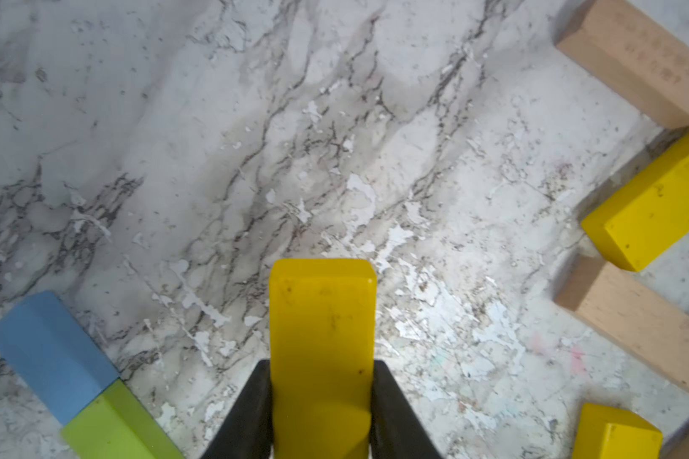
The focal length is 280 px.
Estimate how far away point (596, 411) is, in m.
0.153
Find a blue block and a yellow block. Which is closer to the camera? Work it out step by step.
Blue block: pixel (39, 336), depth ≈ 14.5 cm
Yellow block: pixel (320, 291), depth ≈ 7.4 cm
Compare the depths: 7.4 < 14.5
Closer: yellow block
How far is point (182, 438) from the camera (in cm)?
16.3
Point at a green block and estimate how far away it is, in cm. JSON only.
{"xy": [114, 430], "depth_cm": 14.6}
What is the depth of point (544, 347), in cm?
15.8
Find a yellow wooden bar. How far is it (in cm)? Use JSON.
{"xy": [615, 435], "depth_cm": 14.4}
